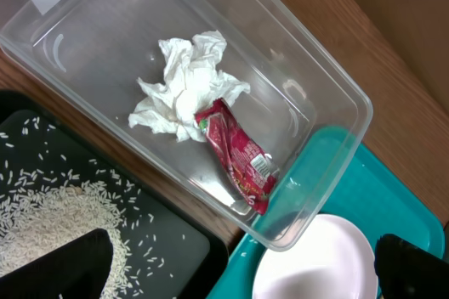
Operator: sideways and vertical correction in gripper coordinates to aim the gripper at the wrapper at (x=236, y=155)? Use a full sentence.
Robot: It's 9 millimeters left and 70 millimeters down in the gripper's frame.
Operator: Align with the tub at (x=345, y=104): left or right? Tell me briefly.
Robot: Looks like right.
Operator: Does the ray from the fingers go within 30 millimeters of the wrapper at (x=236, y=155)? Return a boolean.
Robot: False
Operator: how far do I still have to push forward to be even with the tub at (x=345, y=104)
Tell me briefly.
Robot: Looks like 226 millimeters.
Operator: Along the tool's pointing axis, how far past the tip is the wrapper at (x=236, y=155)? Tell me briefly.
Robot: About 199 millimeters along the axis.
